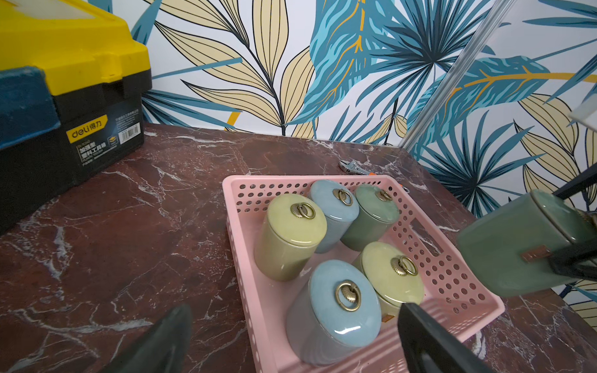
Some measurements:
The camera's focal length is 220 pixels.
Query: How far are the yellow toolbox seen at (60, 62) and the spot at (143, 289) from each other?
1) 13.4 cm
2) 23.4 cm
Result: 2) 23.4 cm
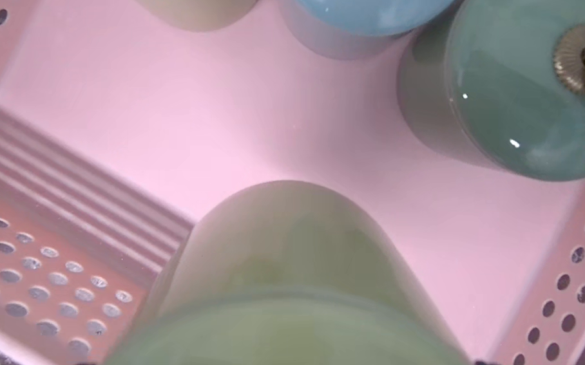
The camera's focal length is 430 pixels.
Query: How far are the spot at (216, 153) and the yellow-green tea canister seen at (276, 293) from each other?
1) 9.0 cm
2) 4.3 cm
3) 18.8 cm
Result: 3) 18.8 cm
